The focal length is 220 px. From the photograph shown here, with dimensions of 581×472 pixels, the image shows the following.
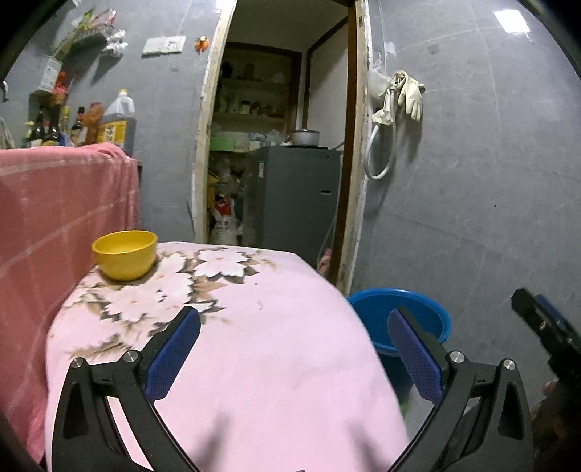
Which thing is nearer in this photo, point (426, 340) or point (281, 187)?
point (426, 340)

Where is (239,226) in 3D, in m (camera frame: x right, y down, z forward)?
(-0.423, -0.147, 1.778)

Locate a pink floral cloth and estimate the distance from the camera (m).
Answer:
(254,345), 0.233 m

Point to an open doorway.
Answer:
(283, 145)

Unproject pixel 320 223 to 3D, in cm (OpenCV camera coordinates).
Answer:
(18.7, -13.4, 141.4)

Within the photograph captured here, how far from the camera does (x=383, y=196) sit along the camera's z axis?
1.008 meters

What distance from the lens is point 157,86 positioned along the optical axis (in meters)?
0.555

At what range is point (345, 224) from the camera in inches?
42.66

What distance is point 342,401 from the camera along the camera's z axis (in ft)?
0.573

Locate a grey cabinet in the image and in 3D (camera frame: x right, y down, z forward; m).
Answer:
(298, 196), at (0.040, -0.285, 1.299)

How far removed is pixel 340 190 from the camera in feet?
3.663

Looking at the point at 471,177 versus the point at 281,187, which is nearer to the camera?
the point at 471,177

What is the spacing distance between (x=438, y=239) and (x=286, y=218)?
0.845 m

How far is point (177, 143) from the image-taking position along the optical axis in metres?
0.671

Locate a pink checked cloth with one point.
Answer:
(62, 203)

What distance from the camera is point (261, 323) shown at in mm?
275

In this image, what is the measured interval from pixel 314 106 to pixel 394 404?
203.2 centimetres

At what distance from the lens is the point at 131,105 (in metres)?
0.468

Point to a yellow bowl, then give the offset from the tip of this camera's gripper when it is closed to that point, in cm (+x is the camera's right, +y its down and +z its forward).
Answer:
(125, 254), offset (-27.1, -1.9, 16.1)

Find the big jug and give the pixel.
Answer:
(117, 122)

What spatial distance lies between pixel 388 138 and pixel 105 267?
43.85 inches

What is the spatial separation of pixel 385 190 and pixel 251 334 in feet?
3.163

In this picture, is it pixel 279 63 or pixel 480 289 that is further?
pixel 279 63
